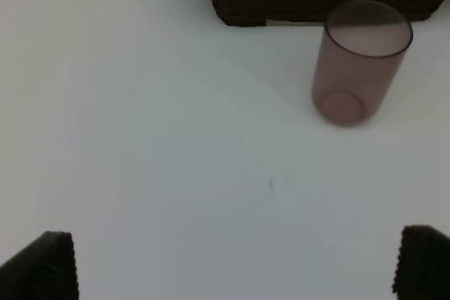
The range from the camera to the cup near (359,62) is 0.371 meters.
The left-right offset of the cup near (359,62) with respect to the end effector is 0.100 meters right.
